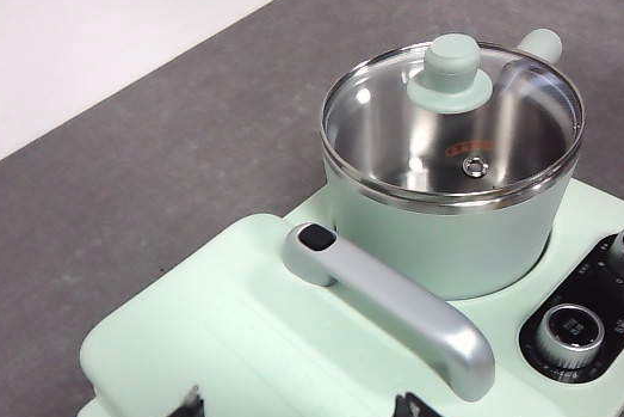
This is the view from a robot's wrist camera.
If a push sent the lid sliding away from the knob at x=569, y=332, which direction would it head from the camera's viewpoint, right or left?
Left
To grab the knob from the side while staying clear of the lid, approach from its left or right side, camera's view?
Right
